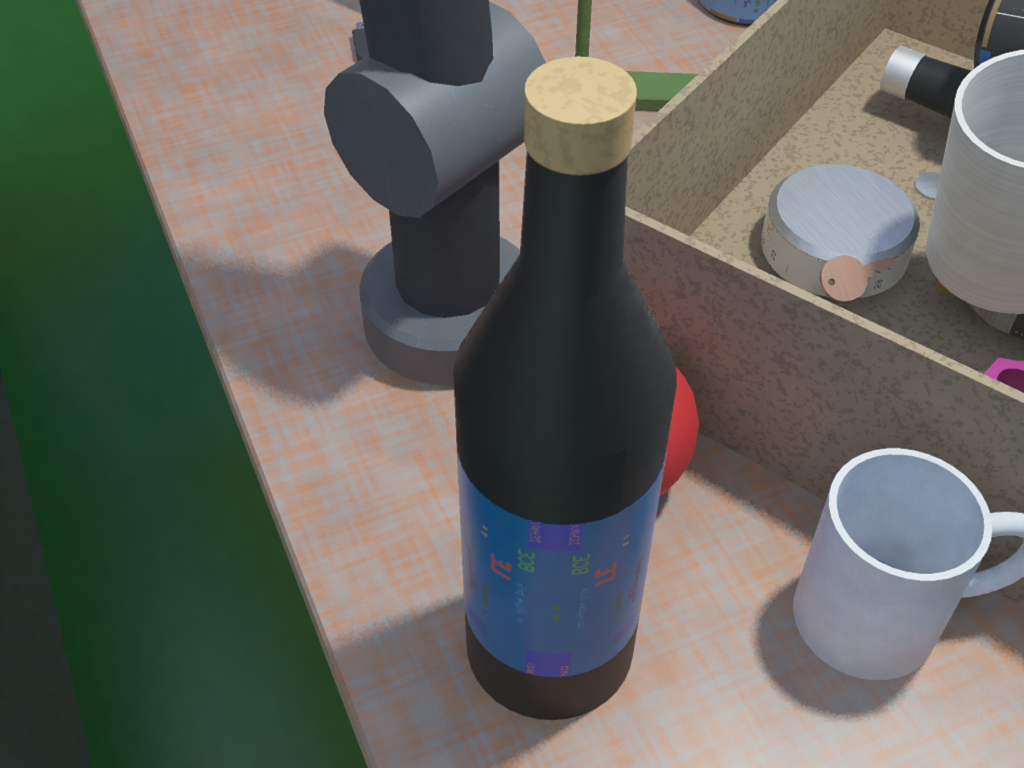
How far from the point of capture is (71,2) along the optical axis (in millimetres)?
2354

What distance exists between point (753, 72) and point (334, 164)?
0.266 m

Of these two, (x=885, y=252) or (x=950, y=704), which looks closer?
(x=950, y=704)

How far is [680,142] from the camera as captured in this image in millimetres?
649

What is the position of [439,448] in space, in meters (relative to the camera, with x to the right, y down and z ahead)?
(-0.037, 0.033, 0.629)

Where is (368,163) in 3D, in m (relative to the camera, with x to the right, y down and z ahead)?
(-0.067, -0.102, 0.569)

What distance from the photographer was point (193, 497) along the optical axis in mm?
1598

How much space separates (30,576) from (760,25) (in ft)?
3.479

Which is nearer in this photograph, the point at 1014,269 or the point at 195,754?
the point at 1014,269

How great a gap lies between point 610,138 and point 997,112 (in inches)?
15.17

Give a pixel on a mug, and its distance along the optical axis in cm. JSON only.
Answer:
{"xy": [903, 533], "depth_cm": 56.0}

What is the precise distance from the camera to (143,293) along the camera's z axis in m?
1.842

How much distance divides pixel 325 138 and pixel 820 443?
1.275 feet

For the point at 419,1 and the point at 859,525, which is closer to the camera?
the point at 419,1

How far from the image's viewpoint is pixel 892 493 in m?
0.544

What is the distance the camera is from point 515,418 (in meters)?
0.390

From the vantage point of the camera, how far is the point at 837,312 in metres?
0.527

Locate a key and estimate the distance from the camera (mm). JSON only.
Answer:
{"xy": [850, 276], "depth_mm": 666}

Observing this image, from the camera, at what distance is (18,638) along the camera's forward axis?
117.1 centimetres
